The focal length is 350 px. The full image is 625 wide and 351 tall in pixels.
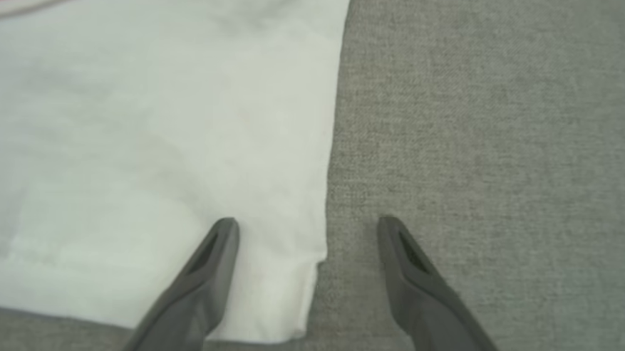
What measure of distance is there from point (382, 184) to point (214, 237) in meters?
0.051

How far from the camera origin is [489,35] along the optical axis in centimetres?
13.5

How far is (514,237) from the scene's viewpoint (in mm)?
106

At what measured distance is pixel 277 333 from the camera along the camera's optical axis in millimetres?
87

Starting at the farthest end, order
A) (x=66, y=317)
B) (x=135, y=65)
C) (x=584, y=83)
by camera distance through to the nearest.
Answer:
(x=584, y=83) > (x=135, y=65) > (x=66, y=317)

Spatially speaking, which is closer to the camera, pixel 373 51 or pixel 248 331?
pixel 248 331

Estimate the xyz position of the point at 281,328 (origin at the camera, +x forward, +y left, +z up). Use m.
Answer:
(0.088, 0.008, -0.040)

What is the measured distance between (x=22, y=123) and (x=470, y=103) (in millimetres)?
140

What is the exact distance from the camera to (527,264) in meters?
0.103

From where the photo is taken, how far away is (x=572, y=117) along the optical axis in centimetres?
12.5

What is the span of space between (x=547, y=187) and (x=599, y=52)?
0.069 metres

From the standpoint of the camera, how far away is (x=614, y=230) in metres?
0.111

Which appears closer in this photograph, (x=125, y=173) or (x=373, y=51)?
(x=125, y=173)

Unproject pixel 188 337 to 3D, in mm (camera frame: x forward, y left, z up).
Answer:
(68, 25, -33)

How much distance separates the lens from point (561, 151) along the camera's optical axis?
0.119 meters

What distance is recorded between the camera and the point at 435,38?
131 millimetres

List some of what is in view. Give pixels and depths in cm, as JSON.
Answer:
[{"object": "white panel", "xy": [88, 157], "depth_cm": 9.8}]

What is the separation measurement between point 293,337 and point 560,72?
0.132m
